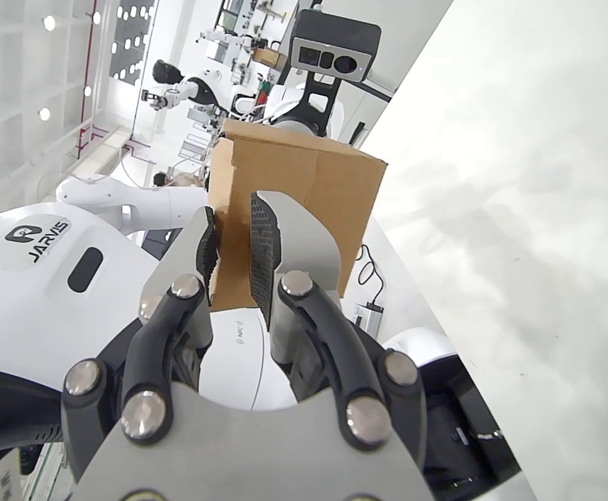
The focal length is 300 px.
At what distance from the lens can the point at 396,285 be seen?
1.58 meters

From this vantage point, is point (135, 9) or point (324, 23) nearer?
point (324, 23)

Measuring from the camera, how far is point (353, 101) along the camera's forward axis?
1030 millimetres

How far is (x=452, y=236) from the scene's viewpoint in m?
0.48

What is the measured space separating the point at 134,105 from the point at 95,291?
6.97 metres

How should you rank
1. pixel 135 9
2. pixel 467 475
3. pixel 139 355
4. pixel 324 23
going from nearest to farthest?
pixel 139 355 < pixel 324 23 < pixel 467 475 < pixel 135 9

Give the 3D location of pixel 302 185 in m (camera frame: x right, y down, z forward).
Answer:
(-0.002, -0.032, 0.146)

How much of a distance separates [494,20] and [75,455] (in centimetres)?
72.2

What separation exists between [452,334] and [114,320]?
43.0 cm

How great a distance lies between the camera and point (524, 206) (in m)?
0.39

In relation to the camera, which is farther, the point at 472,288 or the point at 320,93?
the point at 472,288

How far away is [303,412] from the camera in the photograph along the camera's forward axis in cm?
6.6

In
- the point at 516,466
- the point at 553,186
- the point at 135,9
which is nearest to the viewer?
the point at 553,186

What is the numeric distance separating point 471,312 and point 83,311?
1.540 ft

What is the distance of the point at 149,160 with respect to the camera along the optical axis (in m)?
5.61

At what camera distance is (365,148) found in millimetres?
784

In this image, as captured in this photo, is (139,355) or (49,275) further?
(49,275)

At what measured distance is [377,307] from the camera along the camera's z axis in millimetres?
1666

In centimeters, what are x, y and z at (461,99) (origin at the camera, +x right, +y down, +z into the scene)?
(27.7, -26.6, 52.4)

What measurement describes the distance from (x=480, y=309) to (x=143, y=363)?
1.421 feet

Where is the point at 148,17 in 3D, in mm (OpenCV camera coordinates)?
(-3149, -4731, 5088)

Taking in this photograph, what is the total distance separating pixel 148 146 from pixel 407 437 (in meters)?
6.77

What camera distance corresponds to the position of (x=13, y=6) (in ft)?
9.79
